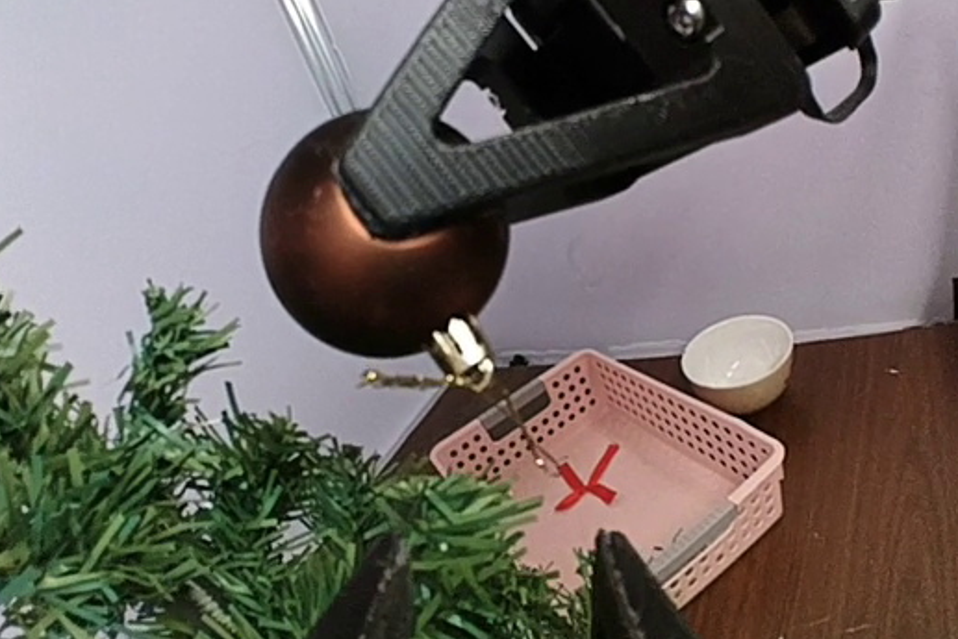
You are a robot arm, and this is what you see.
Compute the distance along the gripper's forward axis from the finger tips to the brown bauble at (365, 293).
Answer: 23 mm.
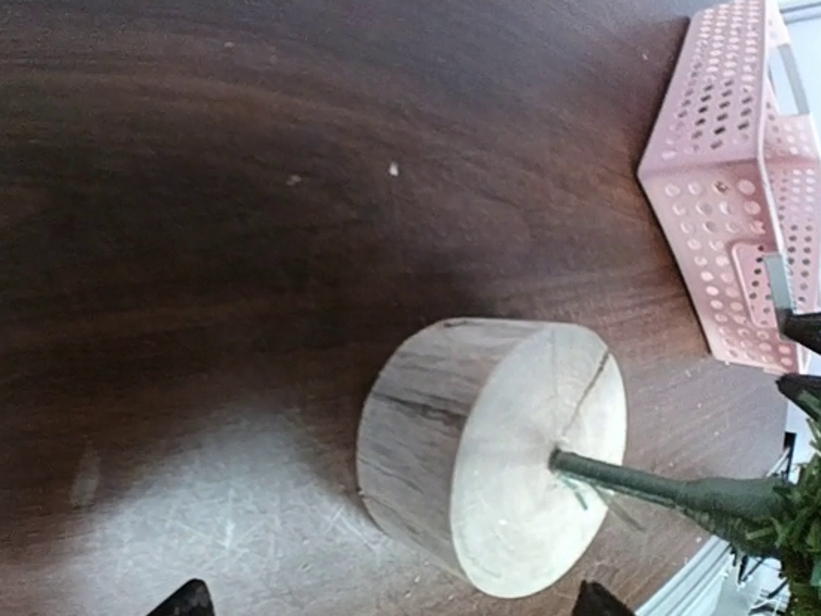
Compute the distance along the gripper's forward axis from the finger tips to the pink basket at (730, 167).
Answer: 171 mm.
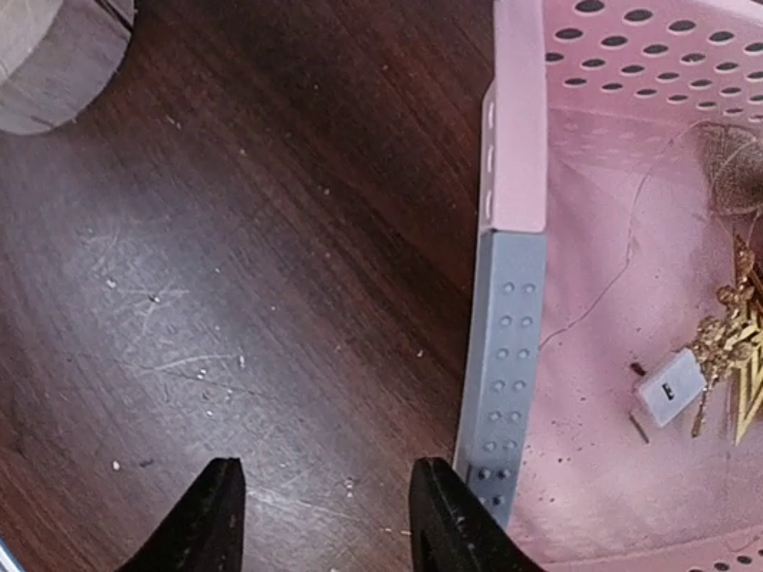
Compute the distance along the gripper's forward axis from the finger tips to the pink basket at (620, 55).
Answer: 67 mm.
